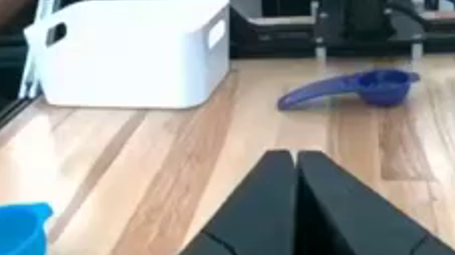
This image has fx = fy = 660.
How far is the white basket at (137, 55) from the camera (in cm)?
68.4
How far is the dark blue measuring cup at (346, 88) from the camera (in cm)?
63.1
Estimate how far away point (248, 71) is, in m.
0.737
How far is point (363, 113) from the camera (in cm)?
60.4
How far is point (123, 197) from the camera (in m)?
0.497
